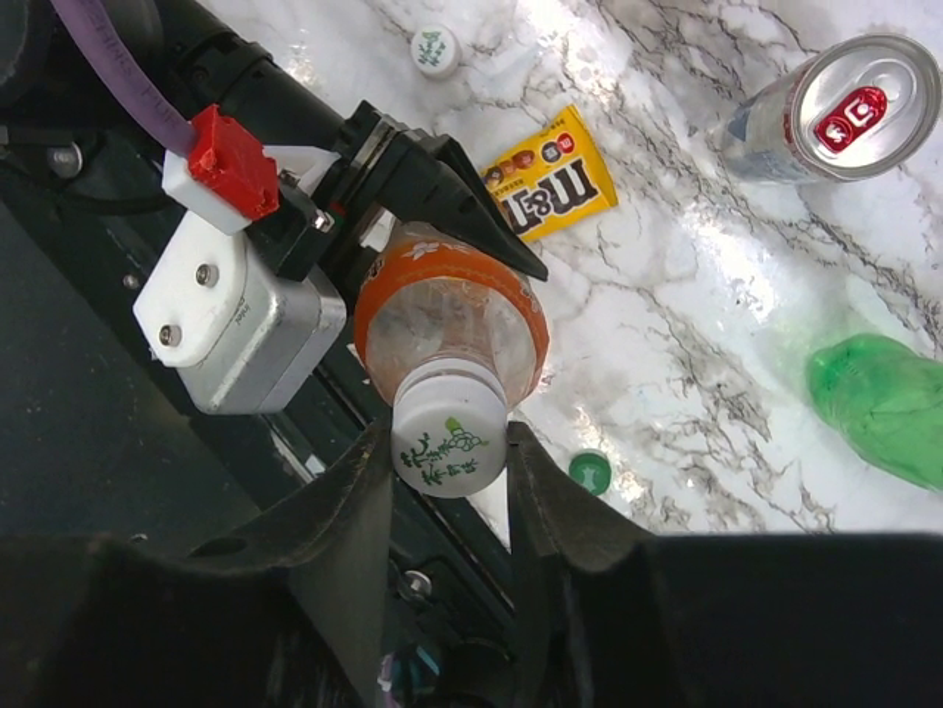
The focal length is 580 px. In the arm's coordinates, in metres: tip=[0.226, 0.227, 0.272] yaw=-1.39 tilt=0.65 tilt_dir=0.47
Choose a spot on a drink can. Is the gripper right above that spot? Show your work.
Drink can: at (843, 118)
Where the gripper would land: (451, 433)
Offset right in the image ≈ 0.124 m
Offset up in the image ≈ 0.089 m
Image right, in the arm's axes = (cos(yaw), sin(yaw)) = (cos(-1.39), sin(-1.39)) = (0.180, -0.984)
Image up, in the arm's axes = (-sin(yaw), cos(yaw)) = (0.984, 0.180)
Move = offset right * image right + offset up * image up = 0.124 * (0.180, -0.984) + 0.089 * (0.984, 0.180) = (0.110, -0.106) m
New position = tip + move = (0.226, 0.227) + (0.110, -0.106) = (0.336, 0.121) m
Distance to move = sqrt(0.110^2 + (-0.106)^2) = 0.153 m
Lined up (within 0.02 m)? 0.153 >= 0.02, so no
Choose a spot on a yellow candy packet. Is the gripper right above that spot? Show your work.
Yellow candy packet: at (551, 180)
Where the gripper would land: (451, 433)
Offset right in the image ≈ 0.004 m
Offset up in the image ≈ 0.073 m
Image right, in the arm's axes = (cos(yaw), sin(yaw)) = (cos(-1.39), sin(-1.39)) = (0.180, -0.984)
Image up, in the arm's axes = (-sin(yaw), cos(yaw)) = (0.984, 0.180)
Move = offset right * image right + offset up * image up = 0.004 * (0.180, -0.984) + 0.073 * (0.984, 0.180) = (0.073, 0.009) m
New position = tip + move = (0.226, 0.227) + (0.073, 0.009) = (0.299, 0.236) m
Distance to move = sqrt(0.073^2 + 0.009^2) = 0.074 m
Lined up (within 0.02 m)? 0.074 >= 0.02, so no
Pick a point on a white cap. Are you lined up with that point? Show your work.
White cap: at (450, 406)
Where the gripper would land: (451, 433)
Offset right in the image ≈ 0.004 m
Offset up in the image ≈ 0.014 m
Image right, in the arm's axes = (cos(yaw), sin(yaw)) = (cos(-1.39), sin(-1.39)) = (0.180, -0.984)
Image up, in the arm's axes = (-sin(yaw), cos(yaw)) = (0.984, 0.180)
Move = offset right * image right + offset up * image up = 0.004 * (0.180, -0.984) + 0.014 * (0.984, 0.180) = (0.014, -0.001) m
New position = tip + move = (0.226, 0.227) + (0.014, -0.001) = (0.240, 0.226) m
Distance to move = sqrt(0.014^2 + (-0.001)^2) = 0.014 m
Lined up (within 0.02 m)? 0.014 < 0.02, so yes
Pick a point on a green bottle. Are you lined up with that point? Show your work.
Green bottle: at (875, 391)
Where the gripper would land: (451, 433)
Offset right in the image ≈ 0.175 m
Offset up in the image ≈ -0.033 m, ignoring height (the point only appears above the landing spot because of the viewpoint)
Image right, in the arm's axes = (cos(yaw), sin(yaw)) = (cos(-1.39), sin(-1.39)) = (0.180, -0.984)
Image up, in the arm's axes = (-sin(yaw), cos(yaw)) = (0.984, 0.180)
Move = offset right * image right + offset up * image up = 0.175 * (0.180, -0.984) + (-0.033) * (0.984, 0.180) = (-0.001, -0.178) m
New position = tip + move = (0.226, 0.227) + (-0.001, -0.178) = (0.225, 0.049) m
Distance to move = sqrt((-0.001)^2 + (-0.178)^2) = 0.178 m
Lined up (within 0.02 m)? 0.178 >= 0.02, so no
